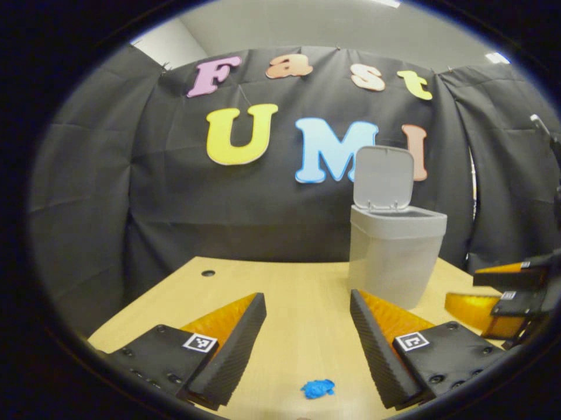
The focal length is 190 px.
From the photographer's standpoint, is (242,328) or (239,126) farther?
(239,126)

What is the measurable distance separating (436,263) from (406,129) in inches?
30.94

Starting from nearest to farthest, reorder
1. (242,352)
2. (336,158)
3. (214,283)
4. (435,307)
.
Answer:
(242,352)
(435,307)
(214,283)
(336,158)

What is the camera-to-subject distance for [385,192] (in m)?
0.52

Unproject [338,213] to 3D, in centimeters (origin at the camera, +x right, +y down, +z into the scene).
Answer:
(24.8, 1.8, 77.2)

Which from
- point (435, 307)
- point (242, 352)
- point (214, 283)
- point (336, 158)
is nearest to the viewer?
point (242, 352)

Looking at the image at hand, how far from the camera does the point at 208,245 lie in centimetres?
86.0

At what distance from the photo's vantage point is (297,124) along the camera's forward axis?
75.9cm

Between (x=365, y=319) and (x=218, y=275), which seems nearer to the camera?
(x=365, y=319)

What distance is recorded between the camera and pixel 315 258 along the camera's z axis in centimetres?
80.8

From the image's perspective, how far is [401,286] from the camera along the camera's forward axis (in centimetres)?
34.5

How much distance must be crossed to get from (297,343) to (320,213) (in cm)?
58.2

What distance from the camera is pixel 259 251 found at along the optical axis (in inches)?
32.83

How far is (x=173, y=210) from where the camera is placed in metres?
0.86

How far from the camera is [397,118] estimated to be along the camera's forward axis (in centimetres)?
71.6

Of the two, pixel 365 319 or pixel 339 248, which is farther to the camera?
pixel 339 248

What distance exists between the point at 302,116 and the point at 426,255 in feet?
2.61

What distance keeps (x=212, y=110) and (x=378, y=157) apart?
0.84 metres

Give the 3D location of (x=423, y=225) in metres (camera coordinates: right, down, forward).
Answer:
(0.310, 0.037, 0.321)

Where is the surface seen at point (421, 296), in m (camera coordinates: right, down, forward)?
(0.384, 0.277, 0.358)

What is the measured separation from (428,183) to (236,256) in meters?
1.06

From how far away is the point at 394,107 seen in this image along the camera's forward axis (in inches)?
27.99

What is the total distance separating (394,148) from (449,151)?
63.9 centimetres
